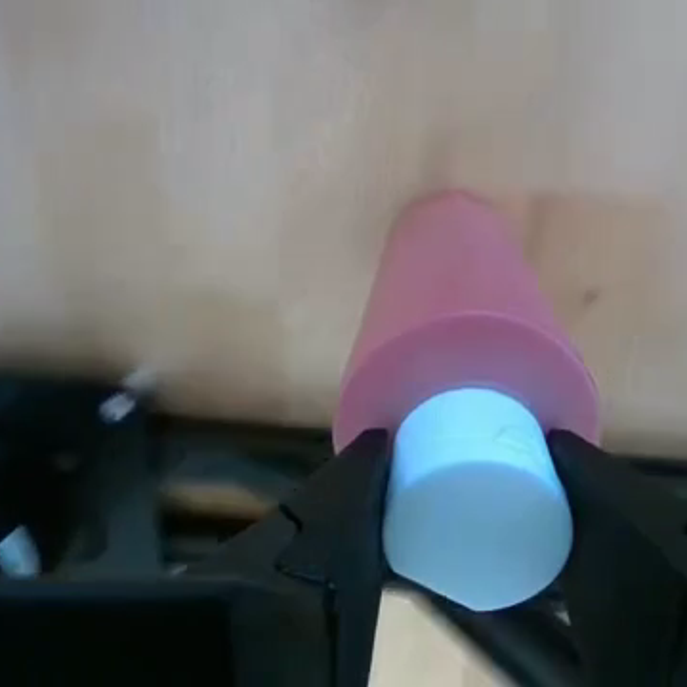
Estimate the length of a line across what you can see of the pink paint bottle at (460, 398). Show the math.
True size: about 4.5 cm
Endpoints: (345, 370), (597, 432)
Apparent size = sqrt((597 - 345)^2 + (432 - 370)^2) = 260 px
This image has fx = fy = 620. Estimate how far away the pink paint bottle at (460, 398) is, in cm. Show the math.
Depth = focal length * true size / apparent size = 620 * 4.5 / 260 = 10.7 cm
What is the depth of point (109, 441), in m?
0.253
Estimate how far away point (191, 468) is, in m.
0.260
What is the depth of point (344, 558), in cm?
6.7
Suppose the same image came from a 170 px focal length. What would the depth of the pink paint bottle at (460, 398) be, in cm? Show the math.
Depth = focal length * true size / apparent size = 170 * 4.5 / 260 = 2.9 cm
